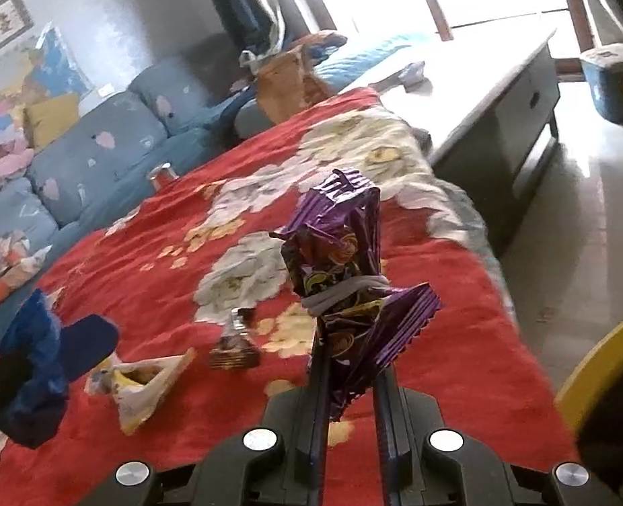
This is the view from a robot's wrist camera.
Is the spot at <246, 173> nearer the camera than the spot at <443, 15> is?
yep
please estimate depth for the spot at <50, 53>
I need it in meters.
2.31 m
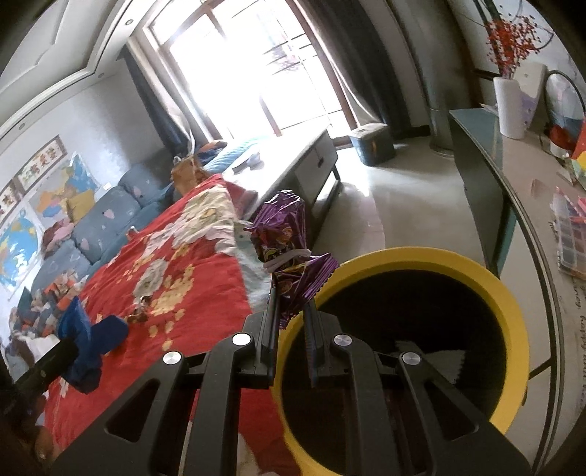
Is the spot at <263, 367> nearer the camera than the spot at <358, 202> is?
yep
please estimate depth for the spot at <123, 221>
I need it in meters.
2.10 m
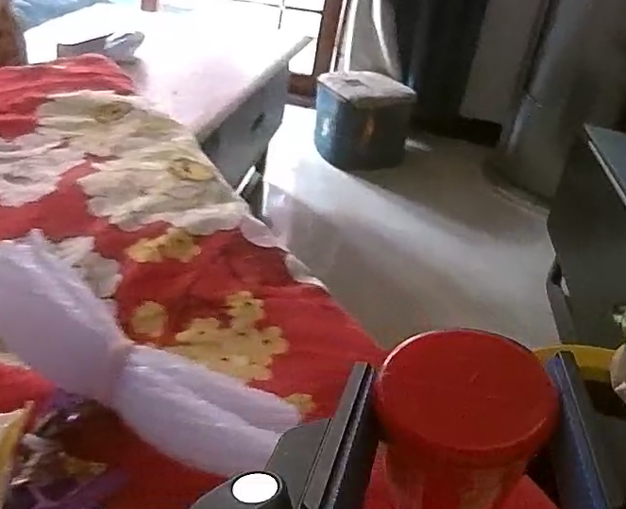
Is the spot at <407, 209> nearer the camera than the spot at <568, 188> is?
nope
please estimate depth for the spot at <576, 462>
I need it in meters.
0.08 m
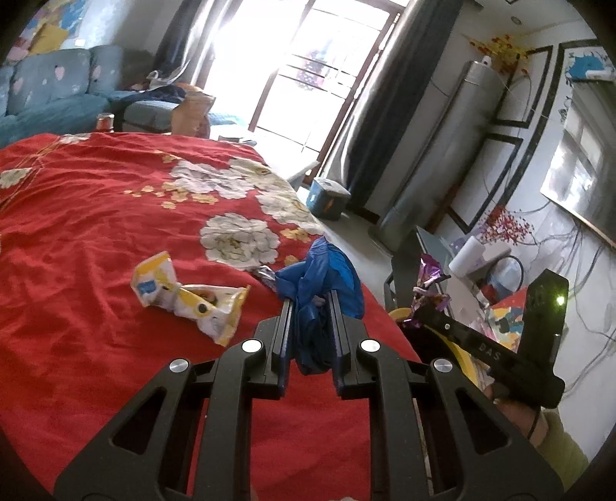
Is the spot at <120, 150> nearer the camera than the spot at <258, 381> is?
nope
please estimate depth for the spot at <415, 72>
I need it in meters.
1.39 m
